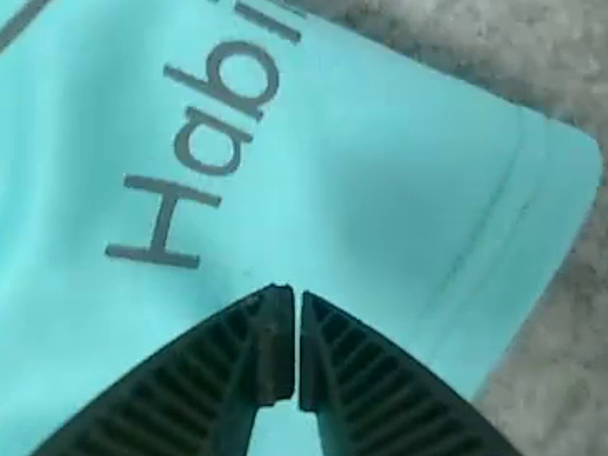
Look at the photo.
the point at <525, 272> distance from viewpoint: 15.0 cm
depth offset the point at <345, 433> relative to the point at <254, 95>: -4.1 cm
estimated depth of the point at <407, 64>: 13.9 cm
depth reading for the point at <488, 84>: 15.2 cm
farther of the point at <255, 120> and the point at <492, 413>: the point at <492, 413>
